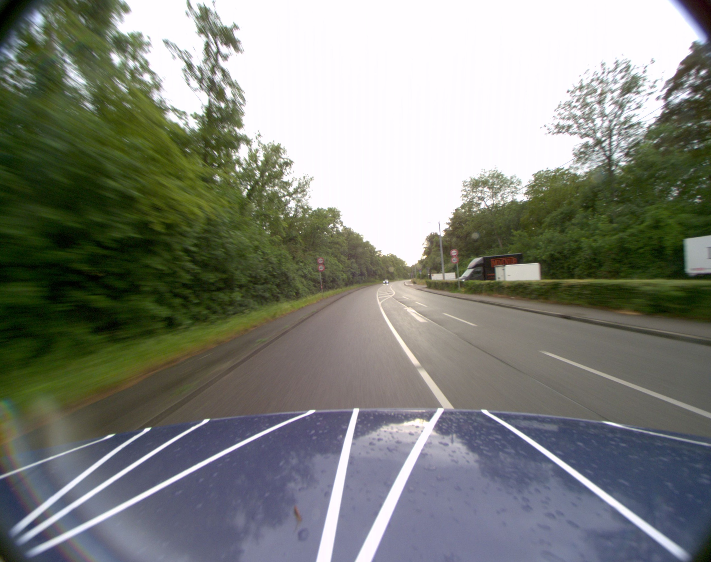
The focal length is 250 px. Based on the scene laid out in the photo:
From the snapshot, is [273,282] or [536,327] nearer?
[536,327]

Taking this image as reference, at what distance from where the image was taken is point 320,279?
2659 centimetres

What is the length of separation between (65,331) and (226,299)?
17.2 feet

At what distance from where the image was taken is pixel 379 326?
9113 mm

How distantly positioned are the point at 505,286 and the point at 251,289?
14114 millimetres

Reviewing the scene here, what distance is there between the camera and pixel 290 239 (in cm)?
2725

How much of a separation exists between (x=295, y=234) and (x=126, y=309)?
22475 millimetres

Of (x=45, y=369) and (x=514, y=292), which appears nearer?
(x=45, y=369)

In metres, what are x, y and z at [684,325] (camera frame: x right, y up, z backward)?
(8.27, -1.06, -6.30)

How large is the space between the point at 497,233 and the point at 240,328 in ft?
140

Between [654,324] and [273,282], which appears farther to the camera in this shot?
[273,282]

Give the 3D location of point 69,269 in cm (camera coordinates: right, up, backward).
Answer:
(-535, 27, -464)

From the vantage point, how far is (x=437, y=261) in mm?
58910

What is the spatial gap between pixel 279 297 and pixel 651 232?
89.6 ft

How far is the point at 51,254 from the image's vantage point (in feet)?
16.0

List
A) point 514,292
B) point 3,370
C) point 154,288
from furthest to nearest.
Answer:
point 514,292 > point 154,288 > point 3,370

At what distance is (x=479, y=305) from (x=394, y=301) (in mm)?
6142

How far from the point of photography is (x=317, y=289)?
26.6 meters

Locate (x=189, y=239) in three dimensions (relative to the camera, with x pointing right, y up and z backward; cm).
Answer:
(-445, 117, -662)

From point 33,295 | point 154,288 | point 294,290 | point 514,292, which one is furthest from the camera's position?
point 294,290

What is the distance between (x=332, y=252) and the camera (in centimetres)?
3805

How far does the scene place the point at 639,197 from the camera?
2775 cm

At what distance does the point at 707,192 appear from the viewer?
19.9 metres
